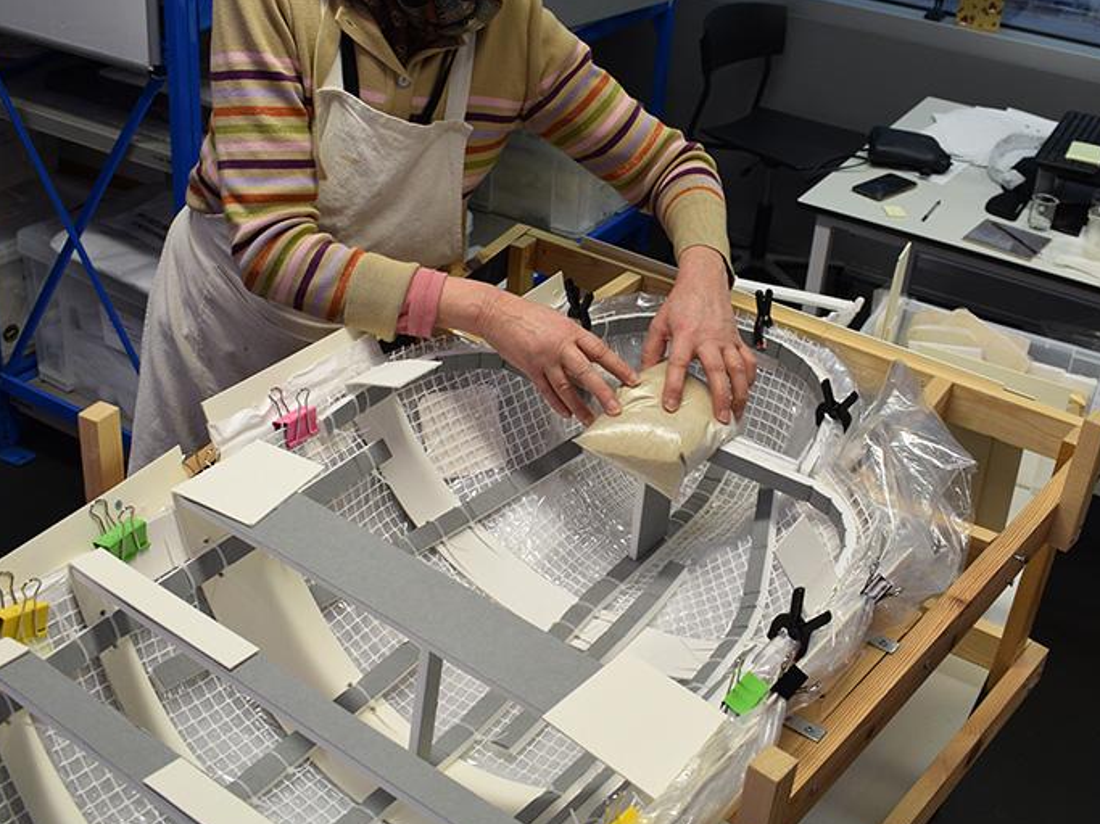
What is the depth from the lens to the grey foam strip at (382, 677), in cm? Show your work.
Edge pixels: (342, 707), (418, 648)
Physical size across the line of sight: about 9.5 cm
Apparent size = sqrt((418 - 342)^2 + (707 - 648)^2) = 96 px
Focal length: about 1330 px
Depth = focal length * physical size / apparent size = 1330 * 9.5 / 96 = 131.6 cm
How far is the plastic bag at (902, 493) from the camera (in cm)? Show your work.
Edge pixels: (914, 374), (887, 620)
Physical size across the line of sight: about 26.8 cm
Apparent size = sqrt((914 - 887)^2 + (620 - 374)^2) = 247 px
Depth = focal length * physical size / apparent size = 1330 * 26.8 / 247 = 144.3 cm
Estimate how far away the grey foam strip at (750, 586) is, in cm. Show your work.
Edge pixels: (774, 489), (707, 686)
Physical size across the line of sight: about 22.3 cm
Apparent size = sqrt((774 - 707)^2 + (686 - 489)^2) = 208 px
Depth = focal length * physical size / apparent size = 1330 * 22.3 / 208 = 142.6 cm
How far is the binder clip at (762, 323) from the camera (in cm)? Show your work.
Edge pixels: (765, 289), (761, 350)
Physical size across the line of sight: about 7.6 cm
Apparent size = sqrt((765 - 761)^2 + (350 - 289)^2) = 61 px
Depth = focal length * physical size / apparent size = 1330 * 7.6 / 61 = 165.7 cm
